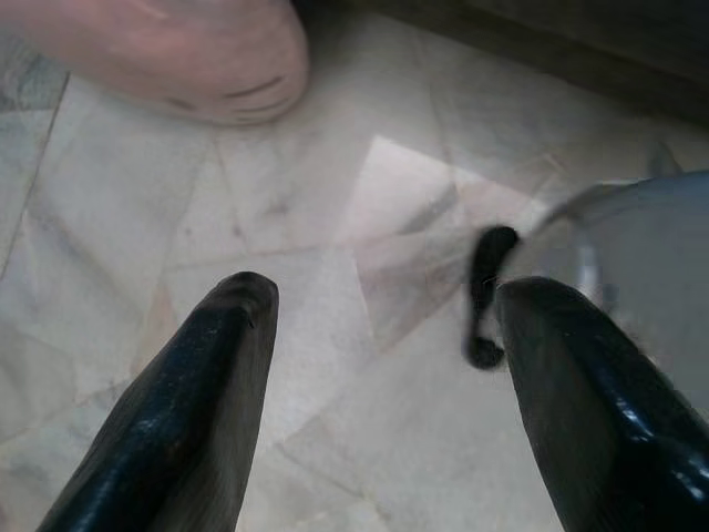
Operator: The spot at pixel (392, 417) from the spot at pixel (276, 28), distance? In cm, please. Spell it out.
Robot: forty-nine centimetres
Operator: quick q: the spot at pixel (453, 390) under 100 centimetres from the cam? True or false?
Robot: true
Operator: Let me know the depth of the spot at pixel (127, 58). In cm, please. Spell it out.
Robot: forty-two centimetres
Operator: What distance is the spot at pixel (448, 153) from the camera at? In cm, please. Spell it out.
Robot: sixty-one centimetres
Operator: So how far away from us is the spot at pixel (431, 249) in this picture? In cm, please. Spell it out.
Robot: sixty-two centimetres
